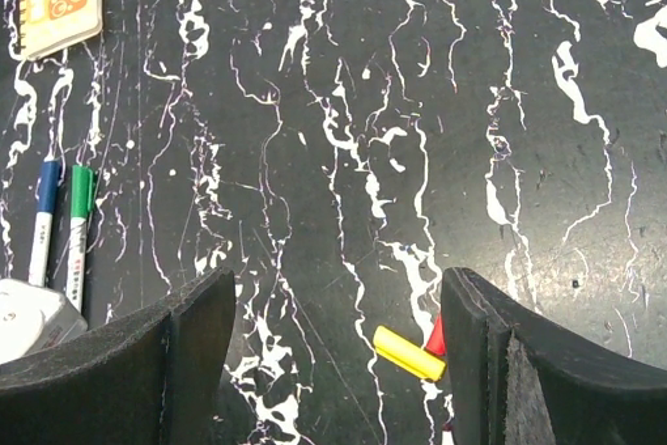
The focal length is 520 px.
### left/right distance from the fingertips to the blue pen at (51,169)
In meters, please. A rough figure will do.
From here, 0.23 meters to the left.

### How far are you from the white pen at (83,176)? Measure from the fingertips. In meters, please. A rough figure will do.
That's about 0.31 meters.

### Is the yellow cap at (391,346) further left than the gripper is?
no

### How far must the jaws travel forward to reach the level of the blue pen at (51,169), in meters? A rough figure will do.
Approx. 0.20 meters.

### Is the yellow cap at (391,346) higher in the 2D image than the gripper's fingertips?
No.

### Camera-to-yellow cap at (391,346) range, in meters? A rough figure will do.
Maybe 0.28 meters.

